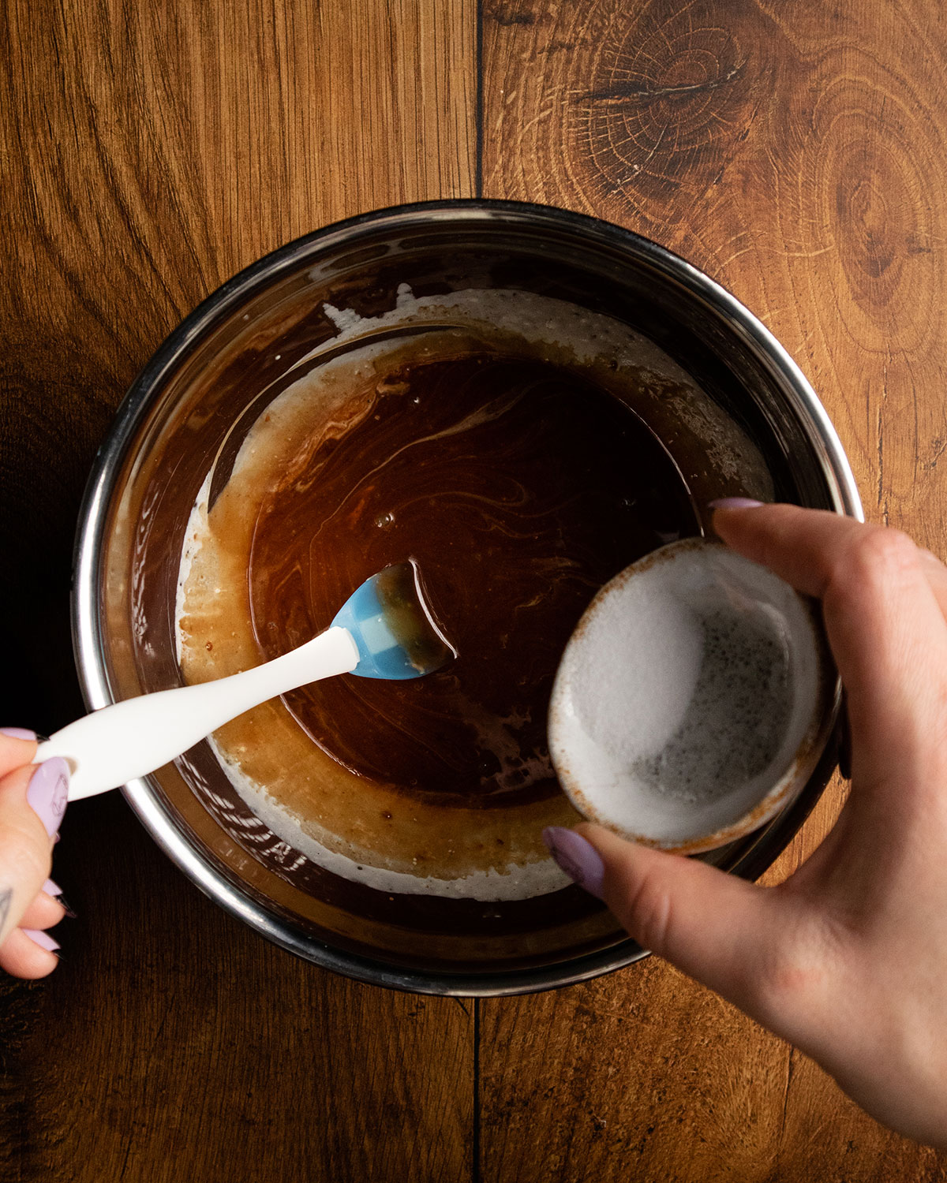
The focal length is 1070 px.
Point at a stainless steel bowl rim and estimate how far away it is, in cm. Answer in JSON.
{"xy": [173, 359], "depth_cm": 26.2}
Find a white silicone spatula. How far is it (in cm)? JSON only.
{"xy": [203, 709], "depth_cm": 27.5}
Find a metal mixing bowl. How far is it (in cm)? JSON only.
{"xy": [192, 444], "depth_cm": 30.3}
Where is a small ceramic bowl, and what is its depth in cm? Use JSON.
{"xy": [690, 699], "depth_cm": 27.3}
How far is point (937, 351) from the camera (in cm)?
31.7
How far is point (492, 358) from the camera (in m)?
0.331
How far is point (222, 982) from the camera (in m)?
0.317
